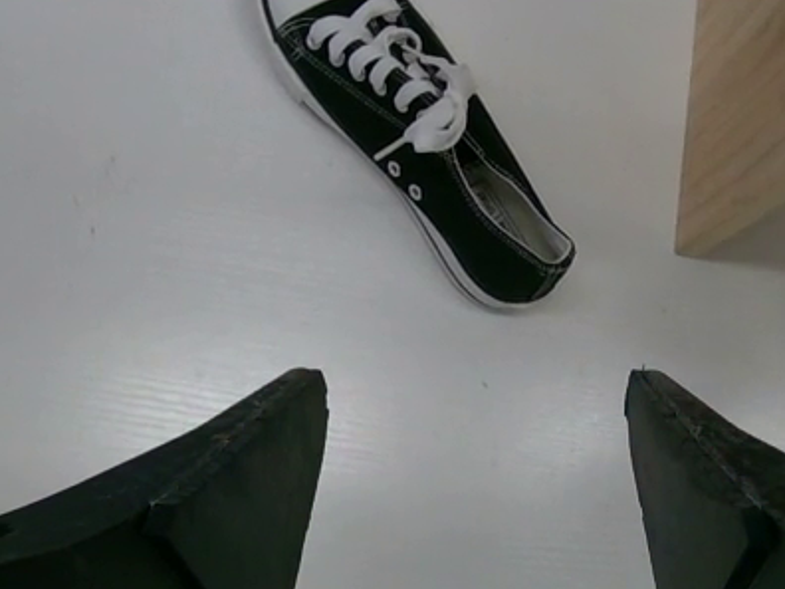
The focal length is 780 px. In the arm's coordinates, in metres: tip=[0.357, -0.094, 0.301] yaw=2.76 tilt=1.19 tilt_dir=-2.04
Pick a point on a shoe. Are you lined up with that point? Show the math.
Shoe: at (361, 58)
Spot straight below the gripper: (388, 476)
Error right in the picture ~ -0.026 m
Error up in the picture ~ 0.204 m
Picture right, in the arm's axes = (cos(yaw), sin(yaw)) = (cos(2.76), sin(2.76)) = (-0.928, 0.372)
Picture up, in the arm's axes = (-sin(yaw), cos(yaw)) = (-0.372, -0.928)
Move = error right * picture right + error up * picture up = -0.026 * (-0.928, 0.372) + 0.204 * (-0.372, -0.928) = (-0.052, -0.199) m
New position = tip + move = (0.357, -0.094) + (-0.052, -0.199) = (0.305, -0.293) m
Distance to move = sqrt((-0.052)**2 + (-0.199)**2) = 0.206 m
Lined up (within 0.02 m)? 0.206 >= 0.02, so no
